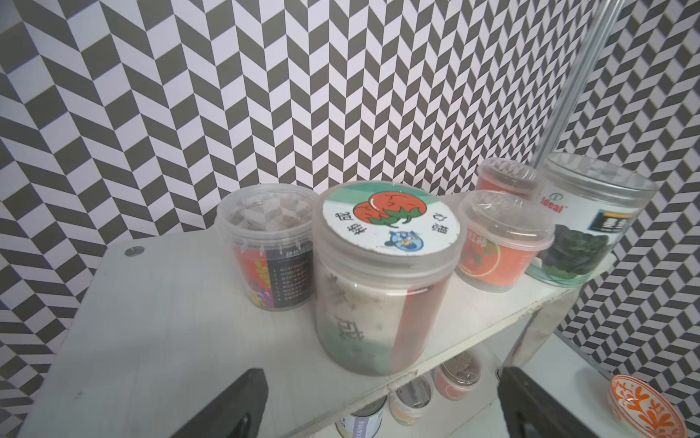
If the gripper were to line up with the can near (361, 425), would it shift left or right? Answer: Looks like left.
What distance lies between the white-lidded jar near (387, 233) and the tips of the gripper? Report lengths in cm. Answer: Something like 5.8 cm.
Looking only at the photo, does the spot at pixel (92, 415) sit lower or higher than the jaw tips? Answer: The spot at pixel (92, 415) is lower in the photo.
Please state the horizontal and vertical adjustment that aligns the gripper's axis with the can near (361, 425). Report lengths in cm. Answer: Go 1.5 cm left and 28.0 cm down.
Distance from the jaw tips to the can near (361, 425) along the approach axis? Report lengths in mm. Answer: Roughly 127 mm.
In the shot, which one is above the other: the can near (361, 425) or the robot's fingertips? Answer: The robot's fingertips appear above the can near (361, 425) in the shot.
